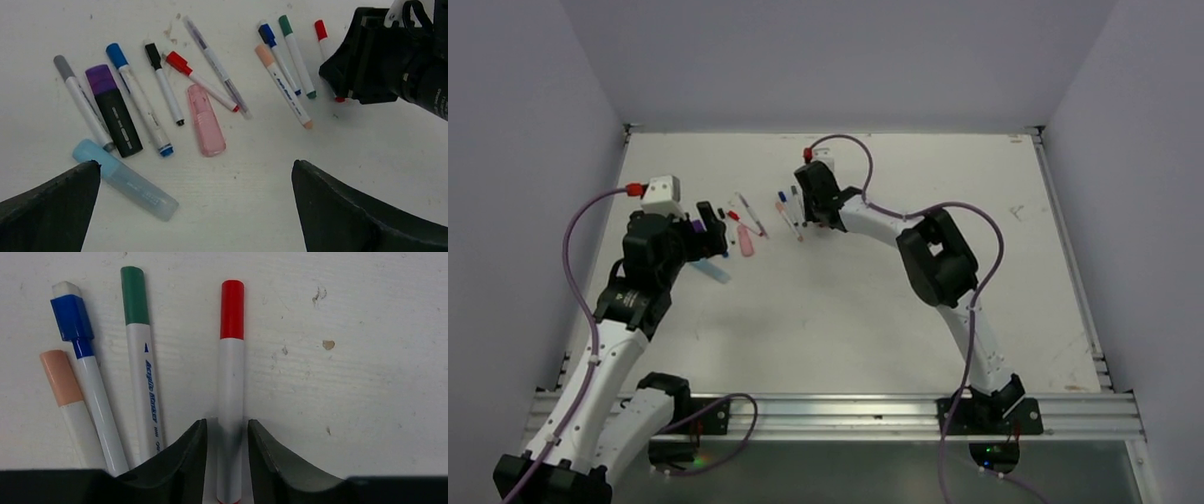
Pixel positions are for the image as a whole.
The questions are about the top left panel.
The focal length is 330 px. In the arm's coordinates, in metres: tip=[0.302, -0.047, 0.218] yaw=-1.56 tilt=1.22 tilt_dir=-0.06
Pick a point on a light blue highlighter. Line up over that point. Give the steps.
Light blue highlighter: pixel (125, 180)
Where the gripper would land: (169, 204)
Gap right in the image ~ -0.045 m
Gap up in the image ~ 0.022 m
Image right, in the arm's axes = (cos(yaw), sin(yaw)) = (cos(-1.56), sin(-1.56)) = (0.011, -1.000)
Image up, in the arm's axes = (-sin(yaw), cos(yaw)) = (1.000, 0.011)
Move = gap right * image right + gap up * image up = -0.045 * (0.011, -1.000) + 0.022 * (1.000, 0.011) = (0.022, 0.045) m
Target = tip + move = (0.302, -0.047) + (0.022, 0.045) = (0.324, -0.002) m
Distance to move = sqrt(0.022**2 + 0.045**2) = 0.050 m
Lined up to begin with (within 0.02 m)? 0.050 >= 0.02, so no
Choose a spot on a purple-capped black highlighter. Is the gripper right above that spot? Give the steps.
Purple-capped black highlighter: pixel (112, 109)
Where the gripper would land: (169, 204)
Gap right in the image ~ -0.065 m
Gap up in the image ~ 0.096 m
Image right, in the arm's axes = (cos(yaw), sin(yaw)) = (cos(-1.56), sin(-1.56)) = (0.011, -1.000)
Image up, in the arm's axes = (-sin(yaw), cos(yaw)) = (1.000, 0.011)
Move = gap right * image right + gap up * image up = -0.065 * (0.011, -1.000) + 0.096 * (1.000, 0.011) = (0.095, 0.066) m
Target = tip + move = (0.302, -0.047) + (0.095, 0.066) = (0.397, 0.019) m
Distance to move = sqrt(0.095**2 + 0.066**2) = 0.116 m
Lined up (within 0.02 m)? 0.116 >= 0.02, so no
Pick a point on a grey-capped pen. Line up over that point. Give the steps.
Grey-capped pen: pixel (79, 101)
Where the gripper would land: (169, 204)
Gap right in the image ~ -0.102 m
Gap up in the image ~ 0.104 m
Image right, in the arm's axes = (cos(yaw), sin(yaw)) = (cos(-1.56), sin(-1.56)) = (0.011, -1.000)
Image up, in the arm's axes = (-sin(yaw), cos(yaw)) = (1.000, 0.011)
Move = gap right * image right + gap up * image up = -0.102 * (0.011, -1.000) + 0.104 * (1.000, 0.011) = (0.103, 0.103) m
Target = tip + move = (0.302, -0.047) + (0.103, 0.103) = (0.405, 0.056) m
Distance to move = sqrt(0.103**2 + 0.103**2) = 0.146 m
Lined up to begin with (within 0.02 m)? 0.146 >= 0.02, so no
